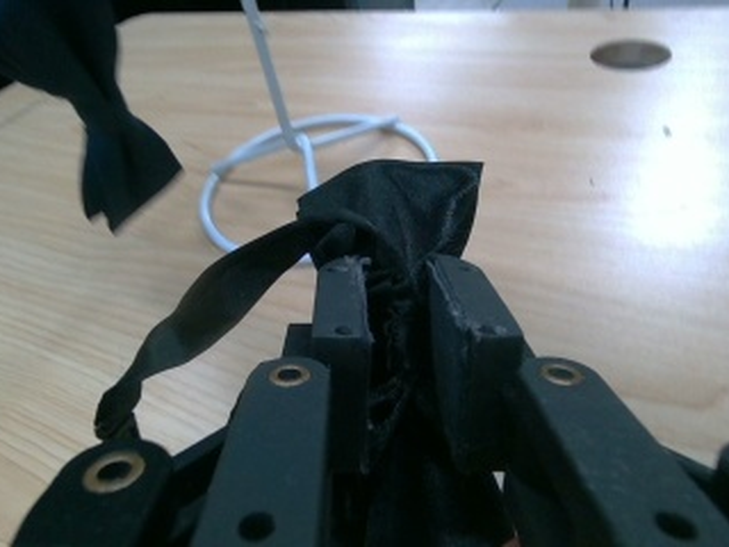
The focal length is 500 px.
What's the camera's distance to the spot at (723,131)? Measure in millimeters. About 263 mm
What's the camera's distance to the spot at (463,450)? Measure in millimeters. About 77 mm
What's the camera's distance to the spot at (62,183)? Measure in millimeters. About 332 mm
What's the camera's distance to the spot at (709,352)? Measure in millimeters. About 176 mm
